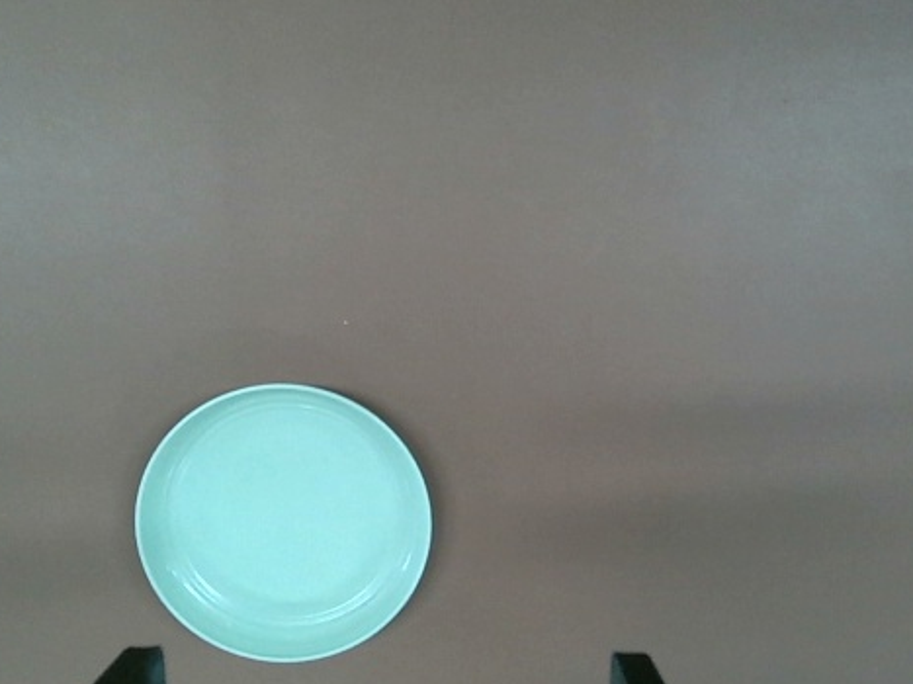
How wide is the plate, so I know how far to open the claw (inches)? 7.8
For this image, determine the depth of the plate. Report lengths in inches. 21.0
